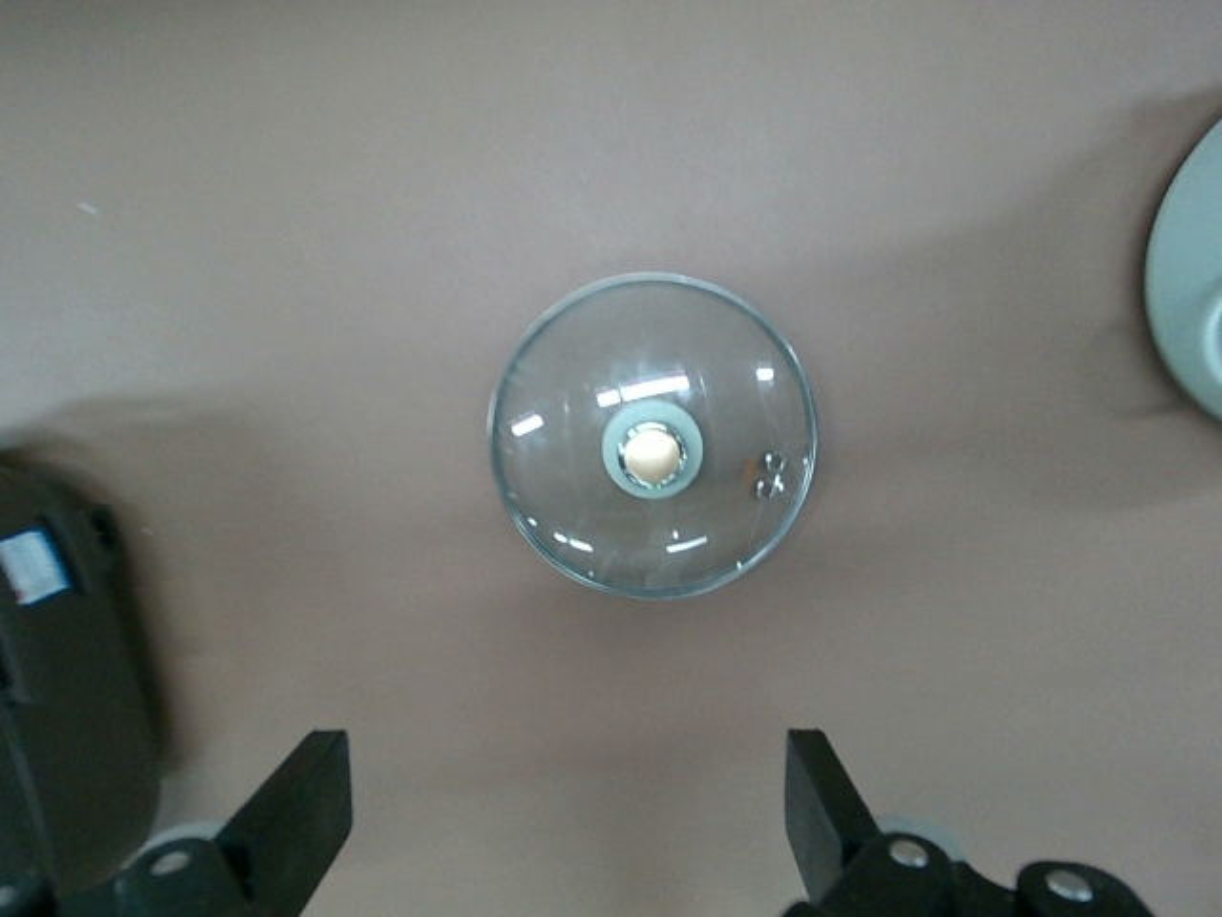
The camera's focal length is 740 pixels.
[request] Could you tell me whether the lid seen at (652, 419) would fit into a gap 0.32m wide? Answer yes or no.
[reply] Yes
